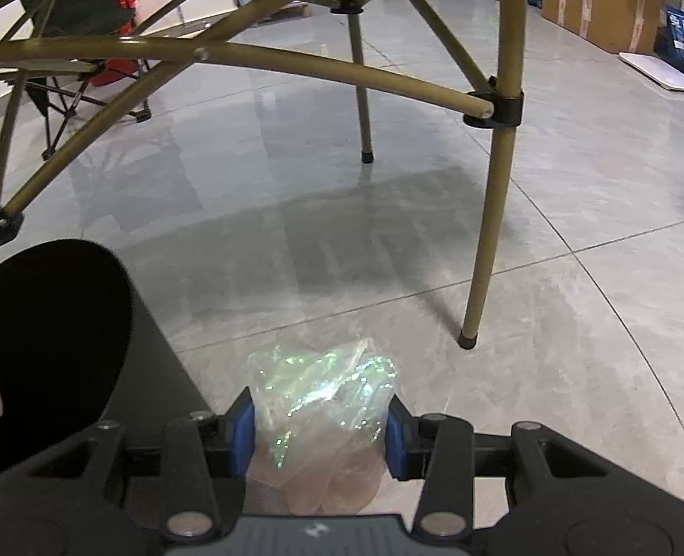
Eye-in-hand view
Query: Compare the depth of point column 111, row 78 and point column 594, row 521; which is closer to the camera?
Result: point column 594, row 521
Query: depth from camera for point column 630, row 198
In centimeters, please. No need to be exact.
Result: 70 cm
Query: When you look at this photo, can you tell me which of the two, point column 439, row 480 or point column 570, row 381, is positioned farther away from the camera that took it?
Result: point column 570, row 381
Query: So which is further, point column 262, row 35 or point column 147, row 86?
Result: point column 262, row 35
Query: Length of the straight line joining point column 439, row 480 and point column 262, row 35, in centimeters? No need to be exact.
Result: 179 cm
